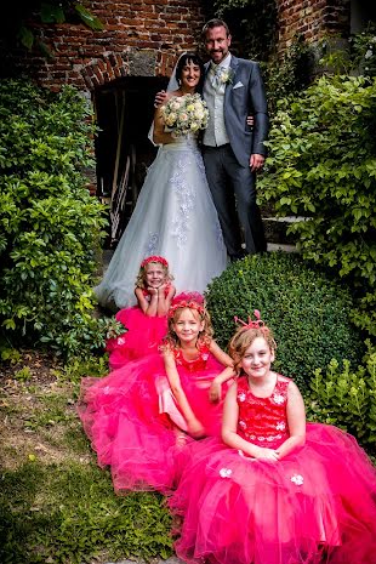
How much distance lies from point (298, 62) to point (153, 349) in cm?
405

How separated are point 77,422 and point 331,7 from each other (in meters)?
5.23

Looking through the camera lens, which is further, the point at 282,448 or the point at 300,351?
the point at 300,351

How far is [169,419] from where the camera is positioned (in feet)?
11.8

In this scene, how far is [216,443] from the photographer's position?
3.07 m

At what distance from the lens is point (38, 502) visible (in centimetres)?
304

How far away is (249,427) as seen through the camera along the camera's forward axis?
2.98 metres

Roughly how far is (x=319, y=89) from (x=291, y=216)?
5.96ft

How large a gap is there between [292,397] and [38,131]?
3.19 m

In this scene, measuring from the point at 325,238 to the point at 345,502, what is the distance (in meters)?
2.44

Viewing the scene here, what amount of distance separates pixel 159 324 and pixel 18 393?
48.9 inches

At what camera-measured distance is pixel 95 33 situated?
742cm

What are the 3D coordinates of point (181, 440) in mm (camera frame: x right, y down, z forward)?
(-40, 957, 3416)

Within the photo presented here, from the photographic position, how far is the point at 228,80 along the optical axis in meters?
5.62

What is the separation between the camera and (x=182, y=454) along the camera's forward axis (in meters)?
3.23

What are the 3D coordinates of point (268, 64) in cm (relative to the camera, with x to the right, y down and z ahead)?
(102, -274, 717)

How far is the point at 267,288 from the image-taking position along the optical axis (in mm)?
4440

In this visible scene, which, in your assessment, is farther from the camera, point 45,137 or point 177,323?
point 45,137

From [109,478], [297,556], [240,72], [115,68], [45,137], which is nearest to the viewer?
[297,556]

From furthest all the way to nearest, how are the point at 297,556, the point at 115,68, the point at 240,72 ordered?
the point at 115,68
the point at 240,72
the point at 297,556

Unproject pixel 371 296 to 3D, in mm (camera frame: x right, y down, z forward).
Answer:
(1398, 111, 4303)

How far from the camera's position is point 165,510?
296 cm
